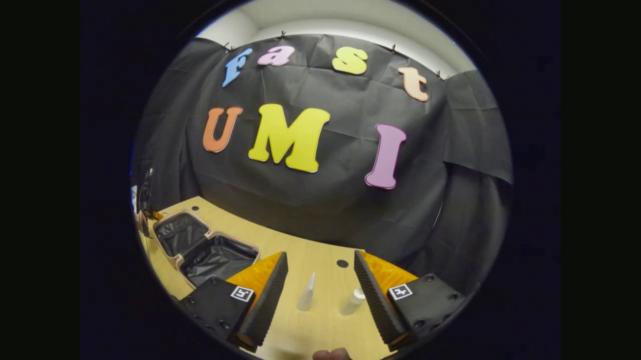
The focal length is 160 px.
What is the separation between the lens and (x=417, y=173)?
72.4cm

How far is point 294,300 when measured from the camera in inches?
16.86

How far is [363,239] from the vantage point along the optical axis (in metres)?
0.84

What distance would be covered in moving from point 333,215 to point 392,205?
314mm

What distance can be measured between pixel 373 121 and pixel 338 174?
0.34 m

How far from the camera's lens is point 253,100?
2.398 feet

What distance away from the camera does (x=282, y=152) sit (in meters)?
0.77

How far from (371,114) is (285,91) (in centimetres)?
45.8

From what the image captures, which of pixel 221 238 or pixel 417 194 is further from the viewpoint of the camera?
pixel 417 194

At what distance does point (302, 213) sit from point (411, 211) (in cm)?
59.0

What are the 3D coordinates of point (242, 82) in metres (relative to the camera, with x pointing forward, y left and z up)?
(0.700, 0.464, 0.793)

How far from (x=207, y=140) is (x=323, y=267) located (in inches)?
41.66

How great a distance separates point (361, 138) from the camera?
0.71 meters

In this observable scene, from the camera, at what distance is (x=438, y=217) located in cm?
77.1

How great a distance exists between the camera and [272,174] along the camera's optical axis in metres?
0.81

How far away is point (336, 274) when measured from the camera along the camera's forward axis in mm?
609

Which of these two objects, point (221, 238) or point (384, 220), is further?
point (384, 220)

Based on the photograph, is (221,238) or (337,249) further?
(337,249)

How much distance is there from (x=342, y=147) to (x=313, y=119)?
0.691 ft

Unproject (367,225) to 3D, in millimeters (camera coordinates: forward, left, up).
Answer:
(820, -264, -179)

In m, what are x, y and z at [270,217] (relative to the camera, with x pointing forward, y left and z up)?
(0.873, 0.257, -0.139)
